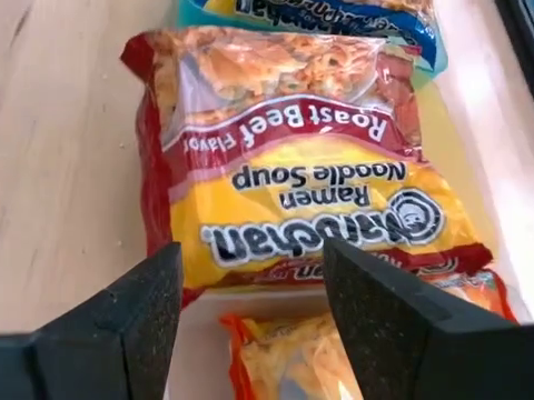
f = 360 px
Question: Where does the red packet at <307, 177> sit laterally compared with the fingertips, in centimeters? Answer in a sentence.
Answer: Centering the tool tip on the red packet at <307, 177> calls for a sideways translation of 2.2 cm right.

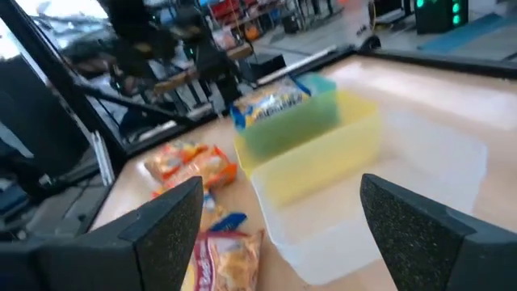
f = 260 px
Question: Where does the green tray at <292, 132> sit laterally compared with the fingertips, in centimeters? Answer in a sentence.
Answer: Centering the tool tip on the green tray at <292, 132> calls for a sideways translation of 4.4 cm right.

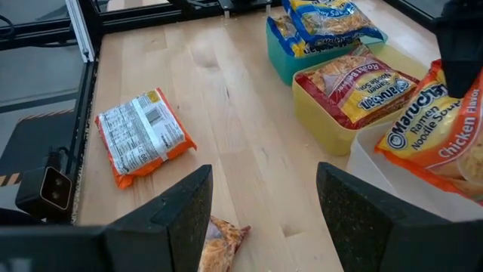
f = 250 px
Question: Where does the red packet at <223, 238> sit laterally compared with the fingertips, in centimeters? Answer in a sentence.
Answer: Centering the tool tip on the red packet at <223, 238> calls for a sideways translation of 2.9 cm left.

